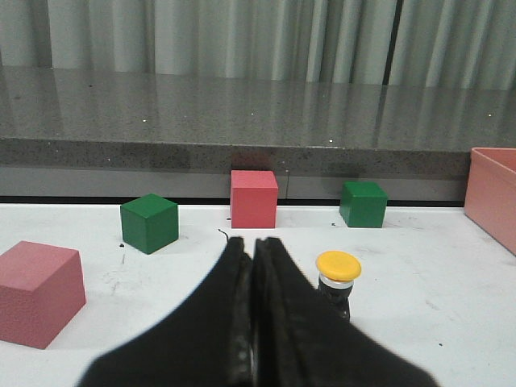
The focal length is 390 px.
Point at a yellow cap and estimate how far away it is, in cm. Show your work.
Position in the image: (335, 265)
Endpoints: (316, 263), (361, 268)
Span in pixels = sqrt((361 - 316)**2 + (268 - 263)**2) = 45 px
Actual span ~ 3.6 cm
Distance from the camera = focal length * actual span / span in pixels = 390 * 3.6 / 45 = 31.2 cm
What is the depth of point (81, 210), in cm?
54.2
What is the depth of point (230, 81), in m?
1.038
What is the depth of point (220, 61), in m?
1.010
